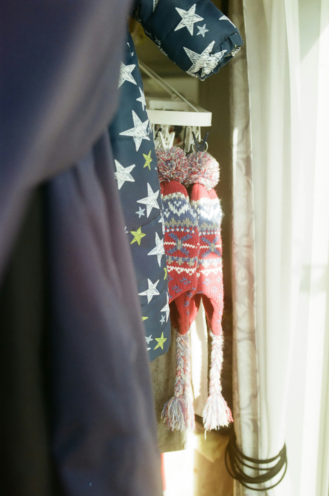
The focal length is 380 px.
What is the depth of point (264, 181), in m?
0.66
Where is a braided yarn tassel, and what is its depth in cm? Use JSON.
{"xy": [215, 397], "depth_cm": 69.6}
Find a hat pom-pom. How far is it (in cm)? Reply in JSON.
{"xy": [202, 169], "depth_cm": 65.2}
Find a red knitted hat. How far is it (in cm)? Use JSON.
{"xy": [178, 276], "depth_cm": 62.3}
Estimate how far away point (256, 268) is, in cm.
68.0
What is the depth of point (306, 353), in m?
0.75
